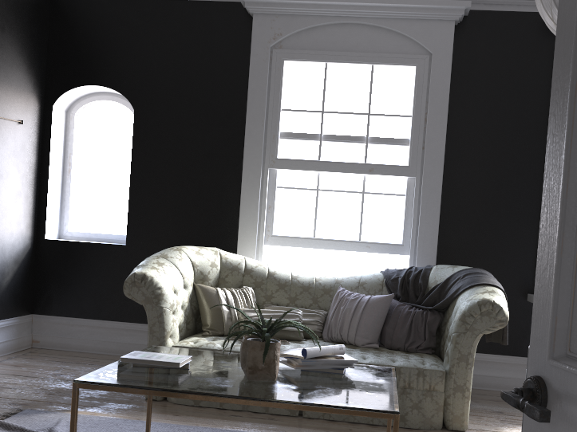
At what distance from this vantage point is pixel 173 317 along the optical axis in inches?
209

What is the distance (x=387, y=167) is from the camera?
6.51 m

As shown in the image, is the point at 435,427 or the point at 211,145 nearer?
the point at 435,427

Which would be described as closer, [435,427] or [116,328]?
[435,427]

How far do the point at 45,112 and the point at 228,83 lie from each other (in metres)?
1.85

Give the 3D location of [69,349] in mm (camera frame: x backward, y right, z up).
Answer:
(-6921, -2156, -1314)

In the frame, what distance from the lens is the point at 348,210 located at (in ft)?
21.7

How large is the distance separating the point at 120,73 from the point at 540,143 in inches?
158

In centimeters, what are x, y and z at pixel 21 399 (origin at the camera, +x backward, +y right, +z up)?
(-493, -188, -129)

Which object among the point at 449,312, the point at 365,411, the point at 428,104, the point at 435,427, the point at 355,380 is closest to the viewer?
the point at 365,411

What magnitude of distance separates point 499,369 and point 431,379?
71.6 inches

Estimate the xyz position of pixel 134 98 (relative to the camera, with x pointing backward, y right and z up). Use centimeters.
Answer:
(-697, -149, 113)

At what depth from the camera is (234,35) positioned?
6862mm

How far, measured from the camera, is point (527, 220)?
21.1 feet

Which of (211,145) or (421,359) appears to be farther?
(211,145)

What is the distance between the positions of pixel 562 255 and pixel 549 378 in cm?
24

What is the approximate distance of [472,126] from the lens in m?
6.53

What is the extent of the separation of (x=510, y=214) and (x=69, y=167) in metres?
4.40

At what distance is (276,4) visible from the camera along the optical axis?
260 inches

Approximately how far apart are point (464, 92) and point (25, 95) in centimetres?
407

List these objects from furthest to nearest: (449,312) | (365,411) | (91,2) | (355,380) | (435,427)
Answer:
(91,2)
(449,312)
(435,427)
(355,380)
(365,411)

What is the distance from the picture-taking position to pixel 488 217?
6478 mm

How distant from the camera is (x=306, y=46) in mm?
6672
